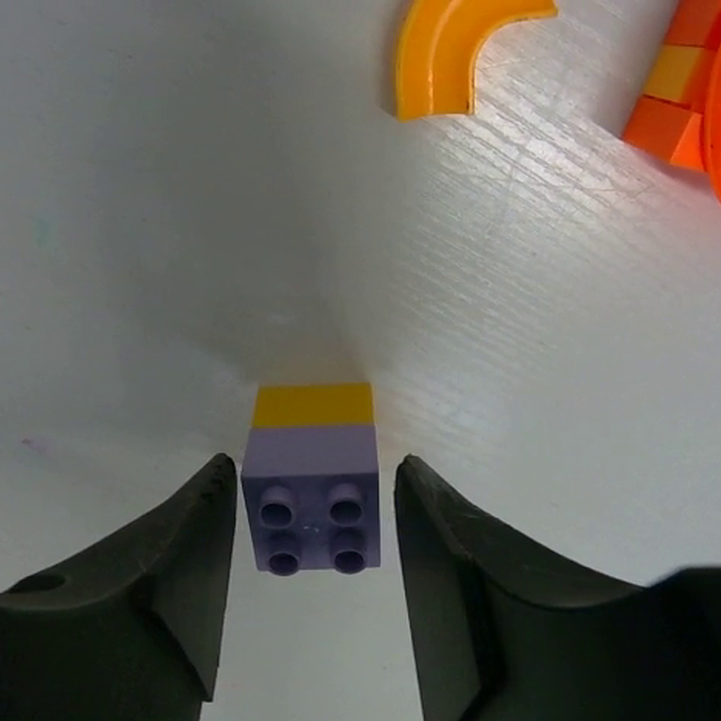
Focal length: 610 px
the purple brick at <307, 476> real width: 30 mm
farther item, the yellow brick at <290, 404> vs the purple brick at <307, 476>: the yellow brick
